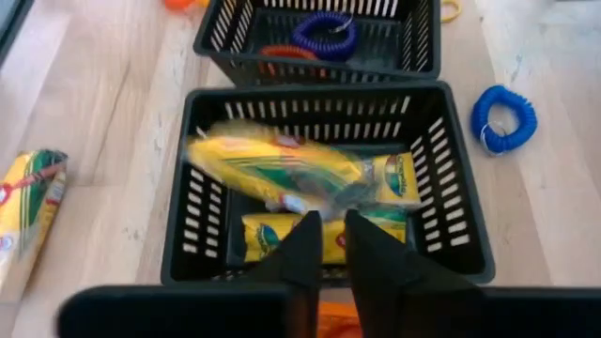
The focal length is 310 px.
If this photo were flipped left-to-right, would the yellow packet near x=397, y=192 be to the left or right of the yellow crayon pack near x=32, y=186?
Left
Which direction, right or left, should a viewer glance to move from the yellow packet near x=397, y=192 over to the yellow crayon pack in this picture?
Left
